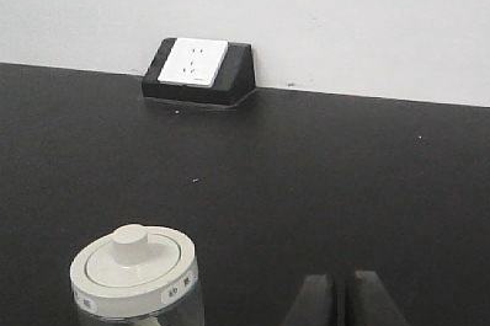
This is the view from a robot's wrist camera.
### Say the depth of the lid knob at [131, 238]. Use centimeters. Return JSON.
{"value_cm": 40.2}

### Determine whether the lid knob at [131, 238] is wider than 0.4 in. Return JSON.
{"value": true}

